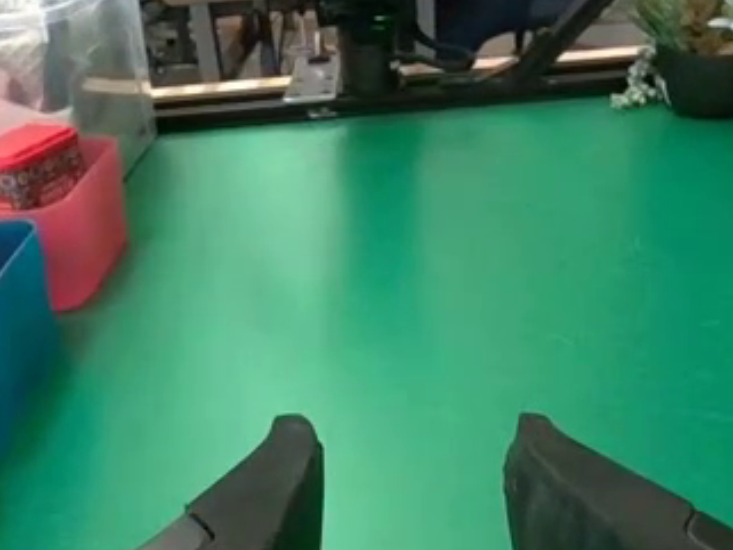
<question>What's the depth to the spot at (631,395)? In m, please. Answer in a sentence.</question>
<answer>I'd say 0.330 meters.</answer>
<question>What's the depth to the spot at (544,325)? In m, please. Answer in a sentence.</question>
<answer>I'd say 0.385 meters.</answer>
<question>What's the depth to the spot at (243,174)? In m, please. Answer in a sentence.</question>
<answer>I'd say 0.618 meters.</answer>
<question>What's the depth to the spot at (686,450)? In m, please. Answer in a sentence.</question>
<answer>I'd say 0.297 meters.</answer>
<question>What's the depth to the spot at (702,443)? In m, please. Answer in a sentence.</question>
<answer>I'd say 0.301 meters.</answer>
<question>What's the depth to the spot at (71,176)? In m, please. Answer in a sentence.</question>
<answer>I'd say 0.483 meters.</answer>
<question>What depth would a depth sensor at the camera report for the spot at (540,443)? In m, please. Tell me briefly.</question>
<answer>Depth: 0.092 meters.</answer>
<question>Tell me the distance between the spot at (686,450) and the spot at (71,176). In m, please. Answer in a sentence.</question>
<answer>The distance is about 0.395 meters.</answer>
